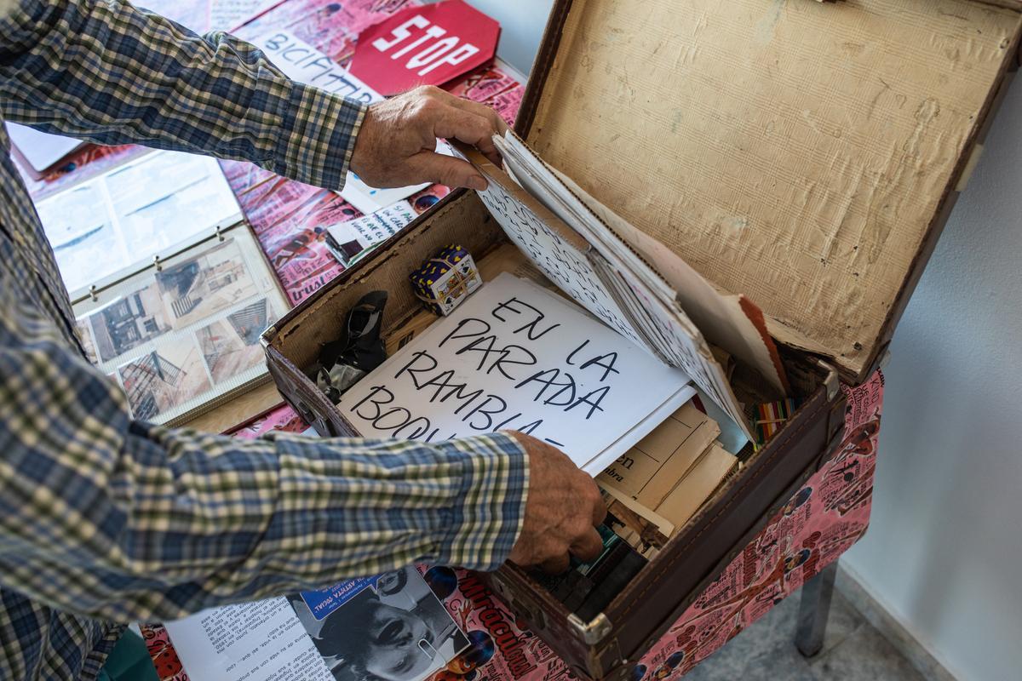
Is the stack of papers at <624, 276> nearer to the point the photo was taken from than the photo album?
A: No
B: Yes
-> B: Yes
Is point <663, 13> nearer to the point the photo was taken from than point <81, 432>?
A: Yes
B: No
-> B: No
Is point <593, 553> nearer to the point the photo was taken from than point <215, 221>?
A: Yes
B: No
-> A: Yes
